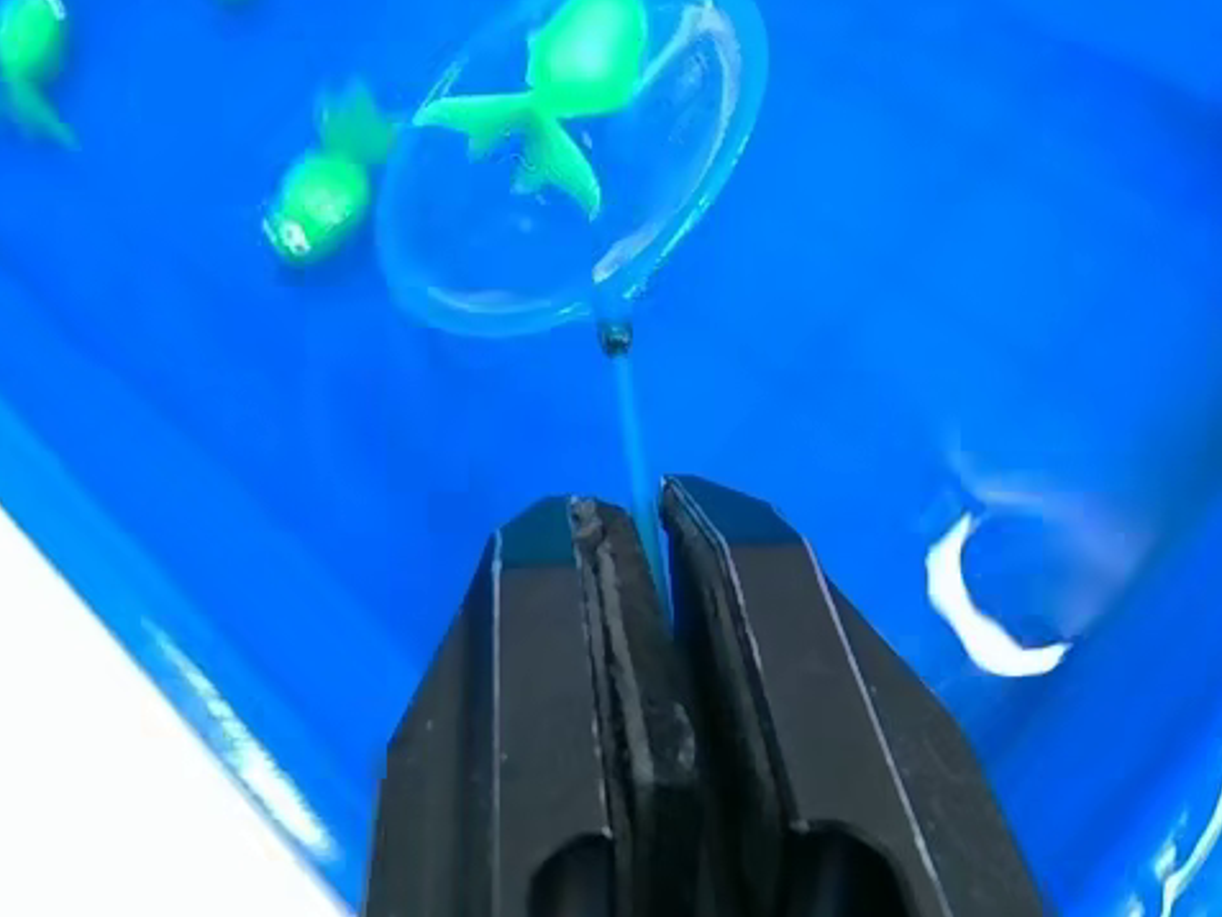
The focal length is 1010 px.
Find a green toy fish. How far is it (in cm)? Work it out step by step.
Pixel: (321, 203)
Edges: (292, 261), (371, 100)
Span in the image = √((371 − 292)² + (261 − 100)²) = 179 px
Physical span ≈ 3.8 cm
Distance = focal length × physical span / span in the image = 1010 × 3.8 / 179 = 21.4 cm
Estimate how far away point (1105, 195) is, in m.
0.18
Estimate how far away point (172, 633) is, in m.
0.13
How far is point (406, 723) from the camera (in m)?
0.06
